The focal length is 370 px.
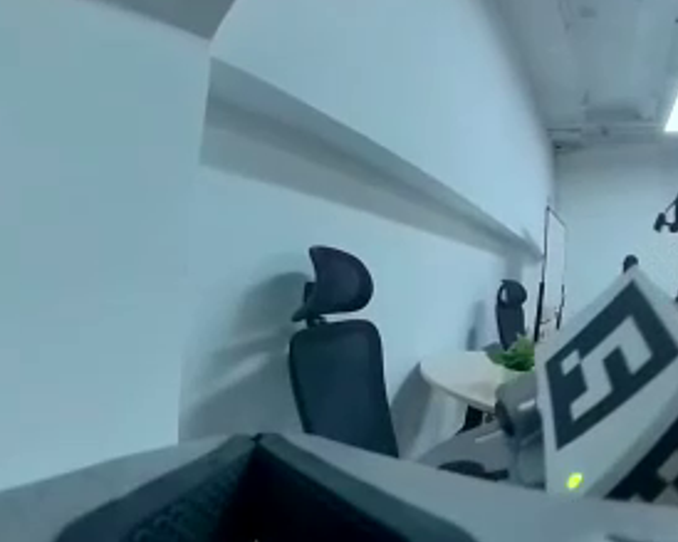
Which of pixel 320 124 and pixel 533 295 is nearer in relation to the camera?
pixel 320 124

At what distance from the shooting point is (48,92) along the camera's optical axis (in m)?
0.33

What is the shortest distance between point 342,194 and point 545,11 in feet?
8.30

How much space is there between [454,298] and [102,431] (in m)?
1.90

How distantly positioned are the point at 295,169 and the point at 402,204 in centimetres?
62.8

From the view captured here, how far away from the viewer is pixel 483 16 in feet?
6.48

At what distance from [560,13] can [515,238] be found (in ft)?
5.57

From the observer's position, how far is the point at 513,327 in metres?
2.35

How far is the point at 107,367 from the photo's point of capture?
0.44 metres

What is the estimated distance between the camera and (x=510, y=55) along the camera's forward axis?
252.9 centimetres

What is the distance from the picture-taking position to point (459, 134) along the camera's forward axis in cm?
154.0

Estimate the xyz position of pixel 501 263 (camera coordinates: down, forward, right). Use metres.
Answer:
(-0.053, 2.946, 1.282)

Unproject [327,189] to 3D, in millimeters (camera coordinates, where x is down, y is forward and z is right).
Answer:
(-242, 1096, -29)

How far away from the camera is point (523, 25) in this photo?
252.3 cm

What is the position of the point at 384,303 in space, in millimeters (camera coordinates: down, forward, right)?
(121, 1428, 174)

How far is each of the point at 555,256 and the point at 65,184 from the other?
342.6 centimetres

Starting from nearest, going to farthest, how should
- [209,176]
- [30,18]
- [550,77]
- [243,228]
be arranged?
[30,18]
[209,176]
[243,228]
[550,77]

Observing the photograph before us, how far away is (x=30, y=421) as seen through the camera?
35.2cm

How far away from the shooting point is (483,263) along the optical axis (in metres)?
2.51

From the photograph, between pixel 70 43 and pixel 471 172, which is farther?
pixel 471 172

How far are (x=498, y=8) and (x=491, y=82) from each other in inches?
35.38

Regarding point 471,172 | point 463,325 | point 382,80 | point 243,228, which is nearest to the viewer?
point 243,228

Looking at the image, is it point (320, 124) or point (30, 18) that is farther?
point (320, 124)
